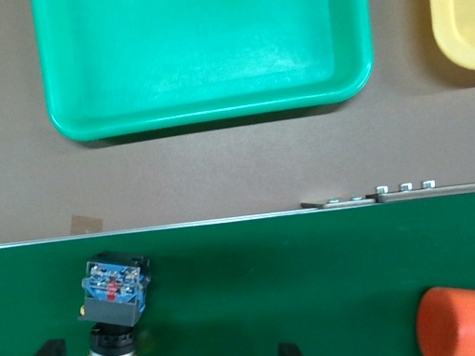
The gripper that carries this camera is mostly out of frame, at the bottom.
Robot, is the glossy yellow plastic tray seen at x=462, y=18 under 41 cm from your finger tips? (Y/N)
Y
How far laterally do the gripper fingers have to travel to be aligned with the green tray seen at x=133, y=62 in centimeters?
Should be 4.2 cm to the left.
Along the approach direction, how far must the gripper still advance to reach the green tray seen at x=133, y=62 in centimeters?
15.9 cm forward.
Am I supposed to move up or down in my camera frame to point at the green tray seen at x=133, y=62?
It has to go up to point at the green tray seen at x=133, y=62.
